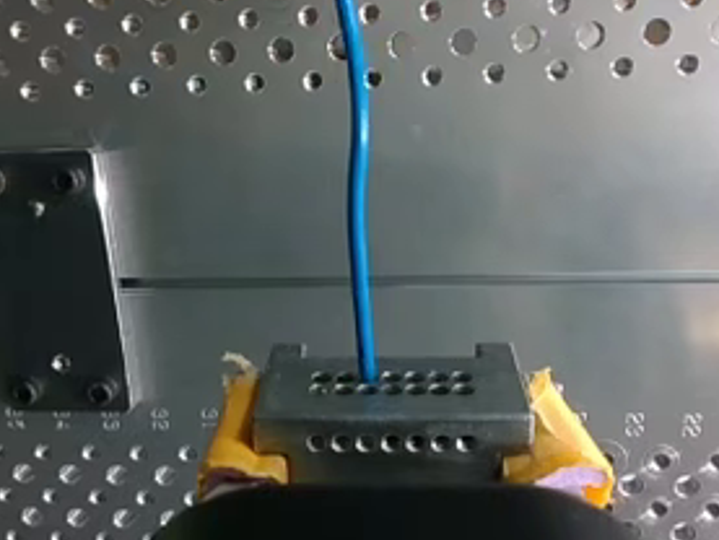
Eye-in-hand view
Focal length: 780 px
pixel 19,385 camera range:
301 mm
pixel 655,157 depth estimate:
256 mm
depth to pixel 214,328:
293 mm
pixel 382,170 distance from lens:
269 mm
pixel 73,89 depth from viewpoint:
275 mm
